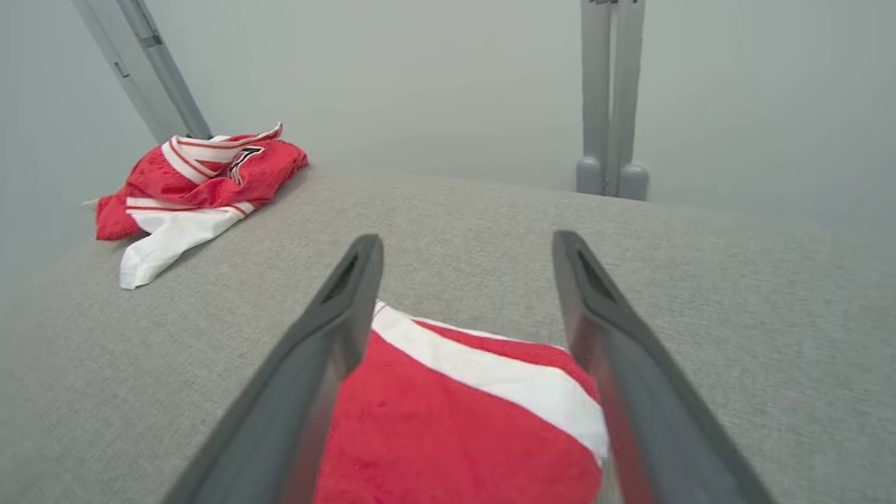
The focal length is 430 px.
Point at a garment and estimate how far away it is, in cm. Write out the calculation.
Pixel: (202, 182)
Edges: (114, 240), (281, 127)
Span in the image = sqrt((281 - 114)**2 + (240 - 127)**2) = 202 px
Actual span ~ 22.1 cm
Depth = focal length * actual span / span in the image = 430 * 22.1 / 202 = 47.0 cm
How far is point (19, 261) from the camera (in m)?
0.855
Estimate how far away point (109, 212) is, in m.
0.463
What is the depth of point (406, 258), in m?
0.348
